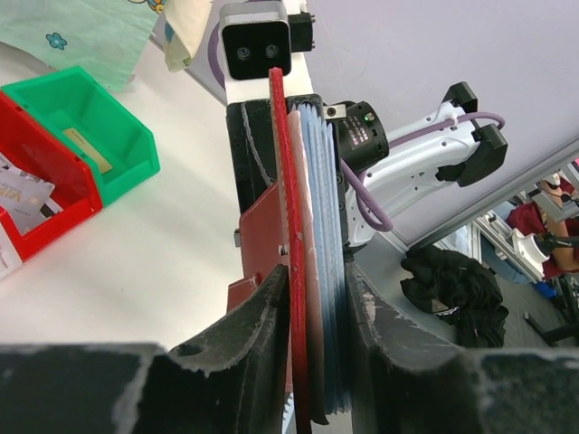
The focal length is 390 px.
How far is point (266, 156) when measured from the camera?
0.247 m

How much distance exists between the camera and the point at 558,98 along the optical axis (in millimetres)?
713

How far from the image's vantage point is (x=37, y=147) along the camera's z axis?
0.524m

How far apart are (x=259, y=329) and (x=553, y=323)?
447.1cm

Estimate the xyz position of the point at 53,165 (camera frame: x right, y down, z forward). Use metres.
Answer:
(-0.304, -0.066, 0.531)

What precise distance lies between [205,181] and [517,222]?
4.488 ft

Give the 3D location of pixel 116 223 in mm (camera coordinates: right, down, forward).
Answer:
(-247, 10, 581)

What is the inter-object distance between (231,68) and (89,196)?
36.2 cm

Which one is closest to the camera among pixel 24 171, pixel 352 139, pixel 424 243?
pixel 352 139

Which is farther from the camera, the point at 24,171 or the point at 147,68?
the point at 147,68

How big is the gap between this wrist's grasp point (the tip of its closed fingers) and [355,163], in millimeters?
207

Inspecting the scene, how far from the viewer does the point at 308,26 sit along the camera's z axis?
249mm

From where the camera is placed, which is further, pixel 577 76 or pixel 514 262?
pixel 514 262

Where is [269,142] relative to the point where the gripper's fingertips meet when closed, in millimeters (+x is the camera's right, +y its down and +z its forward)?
(-23, -66, 97)

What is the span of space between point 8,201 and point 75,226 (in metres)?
0.078

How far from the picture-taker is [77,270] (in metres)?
0.517

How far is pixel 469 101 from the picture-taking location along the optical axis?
0.435m

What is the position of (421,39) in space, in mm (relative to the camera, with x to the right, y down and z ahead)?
(253, -342, 729)

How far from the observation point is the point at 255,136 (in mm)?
248

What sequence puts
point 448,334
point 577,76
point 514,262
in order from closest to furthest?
point 577,76 → point 448,334 → point 514,262

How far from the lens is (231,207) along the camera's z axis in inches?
28.64

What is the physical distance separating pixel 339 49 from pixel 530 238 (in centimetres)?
113.9

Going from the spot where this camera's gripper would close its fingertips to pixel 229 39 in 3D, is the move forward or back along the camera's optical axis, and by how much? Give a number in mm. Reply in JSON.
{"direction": "forward", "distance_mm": 96}

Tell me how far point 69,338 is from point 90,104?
34.5cm

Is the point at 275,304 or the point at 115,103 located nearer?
the point at 275,304

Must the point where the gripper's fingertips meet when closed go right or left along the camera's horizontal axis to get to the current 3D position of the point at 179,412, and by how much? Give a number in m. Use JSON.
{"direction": "left", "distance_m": 0.022}

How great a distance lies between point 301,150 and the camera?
113 mm
